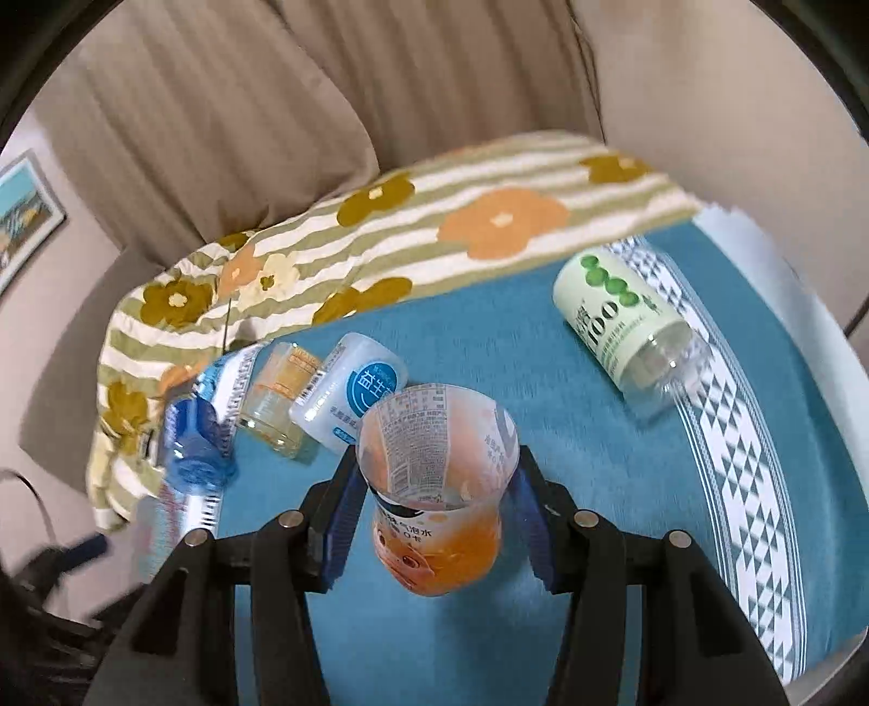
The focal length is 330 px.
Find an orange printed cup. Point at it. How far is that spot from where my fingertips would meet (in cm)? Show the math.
Where the fingertips would meet: at (437, 462), depth ≈ 12.9 cm
Orange printed cup: at (445, 511), depth ≈ 9.2 cm
Ahead = object depth − fingertip depth = 9.2 − 12.9 = -3.7 cm
Right of the fingertips ≈ 0.2 cm
Down from the fingertips ≈ 0.5 cm
Total distance = √(ahead² + right² + down²) = √((-3.7)² + 0.2² + 0.5²) = 3.7 cm
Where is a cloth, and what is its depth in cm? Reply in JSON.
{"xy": [514, 204], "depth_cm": 67.8}
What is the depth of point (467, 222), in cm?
68.9
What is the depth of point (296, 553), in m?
0.066
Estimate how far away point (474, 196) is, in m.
0.744
